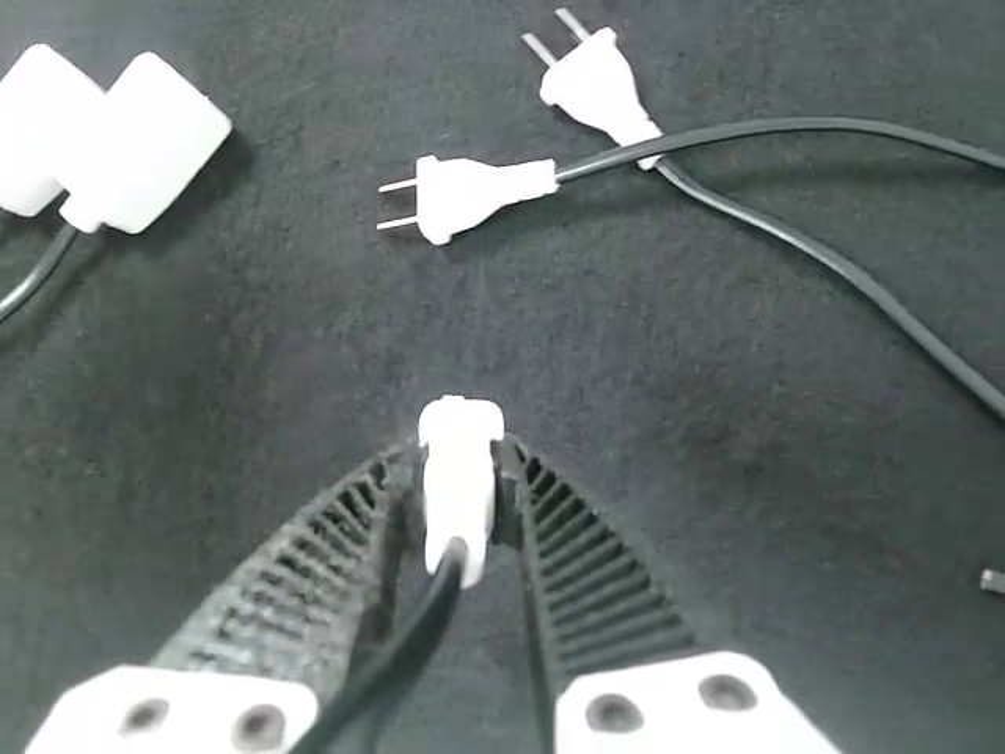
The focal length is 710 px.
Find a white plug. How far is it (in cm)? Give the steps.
Location: (459, 495)
Edges: (422, 488), (494, 495)
Apparent size = √((494 − 422)² + (495 − 488)²) = 72 px
Actual size ≈ 1.2 cm
Distance from the camera = focal length × actual size ÷ apparent size = 710 × 1.2 ÷ 72 = 11.8 cm
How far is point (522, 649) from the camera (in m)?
0.186
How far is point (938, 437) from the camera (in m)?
0.180
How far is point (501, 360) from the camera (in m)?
0.201
